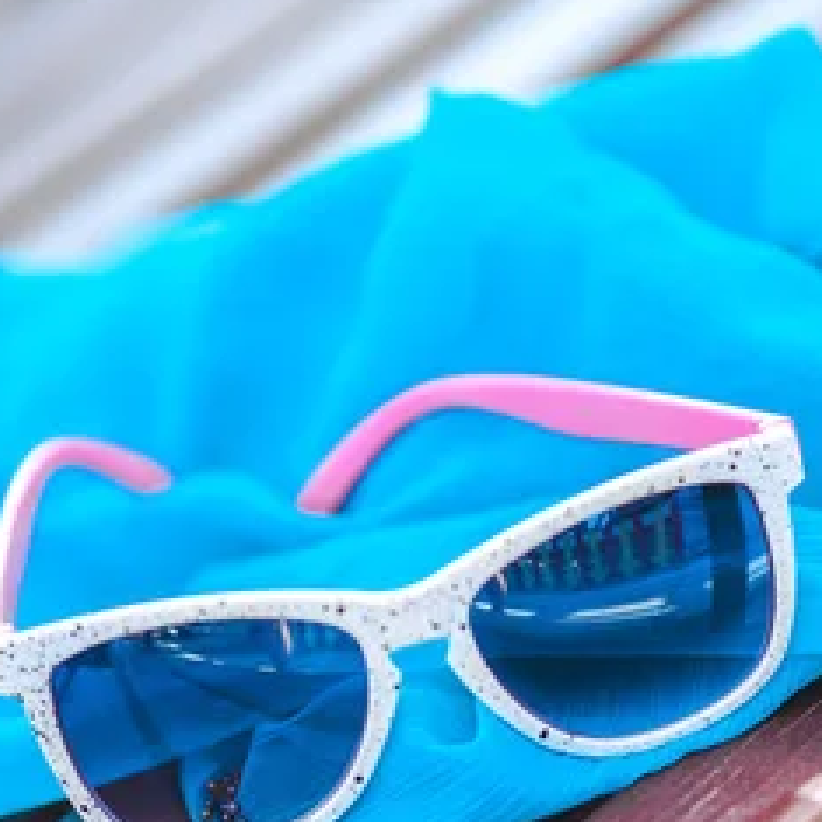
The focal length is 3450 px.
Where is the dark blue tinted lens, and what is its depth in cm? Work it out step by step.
Location: (215, 725)
Endpoints: (64, 739), (365, 711)
Size in pixels = sqrt((365 - 64)^2 + (739 - 711)^2) = 302 px
Actual size: about 5.3 cm
Depth = focal length * actual size / size in pixels = 3450 * 5.3 / 302 = 60.5 cm
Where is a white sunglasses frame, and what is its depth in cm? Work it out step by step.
Location: (400, 634)
Endpoints: (43, 746), (792, 536)
Size in pixels = sqrt((792 - 43)^2 + (746 - 536)^2) = 778 px
Actual size: about 13.4 cm
Depth = focal length * actual size / size in pixels = 3450 * 13.4 / 778 = 59.4 cm
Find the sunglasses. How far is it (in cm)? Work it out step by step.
Location: (505, 613)
Endpoints: (36, 725), (785, 529)
Size in pixels = sqrt((785 - 36)^2 + (725 - 529)^2) = 774 px
Actual size: about 13.5 cm
Depth = focal length * actual size / size in pixels = 3450 * 13.5 / 774 = 60.2 cm
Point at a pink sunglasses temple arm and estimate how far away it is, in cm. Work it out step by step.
Location: (529, 411)
Endpoints: (309, 477), (785, 421)
Size in pixels = sqrt((785 - 309)^2 + (477 - 421)^2) = 479 px
Actual size: about 9.1 cm
Depth = focal length * actual size / size in pixels = 3450 * 9.1 / 479 = 65.5 cm
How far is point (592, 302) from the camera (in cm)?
67.6
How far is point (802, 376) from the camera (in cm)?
64.7
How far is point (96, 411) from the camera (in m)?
0.730
